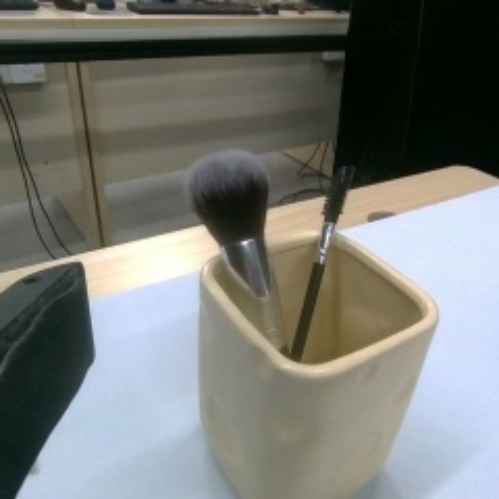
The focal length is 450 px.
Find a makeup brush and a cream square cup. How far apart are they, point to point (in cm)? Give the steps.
Makeup brush: pixel (227, 177), depth ≈ 17.8 cm
Cream square cup: pixel (300, 418), depth ≈ 16.0 cm
Offset in the image plane ≈ 9.2 cm
Depth offset = 17.8 - 16.0 = 1.8 cm
Straight-line distance = √(offset in the image plane² + depth offset²) = √(9.2² + 1.8²) = 9.4 cm
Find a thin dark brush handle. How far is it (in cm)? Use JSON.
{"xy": [317, 275], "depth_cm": 22.1}
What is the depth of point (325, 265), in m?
0.222
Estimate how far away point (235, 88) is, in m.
1.543
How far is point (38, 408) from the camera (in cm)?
7.3
